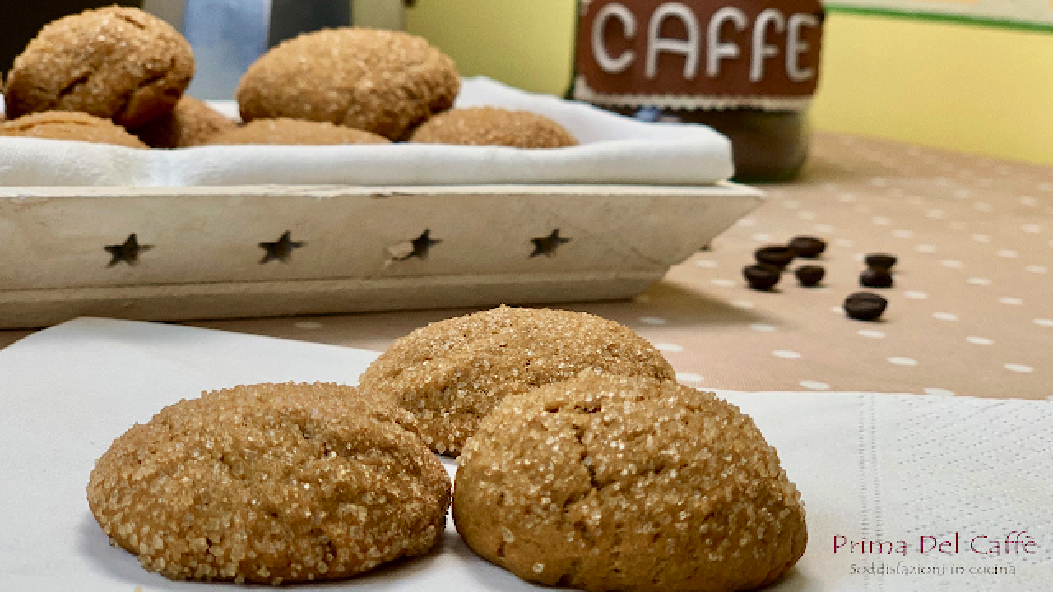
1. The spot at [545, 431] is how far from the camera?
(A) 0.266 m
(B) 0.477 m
A
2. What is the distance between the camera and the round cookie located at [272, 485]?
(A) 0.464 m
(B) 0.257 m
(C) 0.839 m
B
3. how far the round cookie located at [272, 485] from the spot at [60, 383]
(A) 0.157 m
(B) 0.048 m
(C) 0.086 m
C
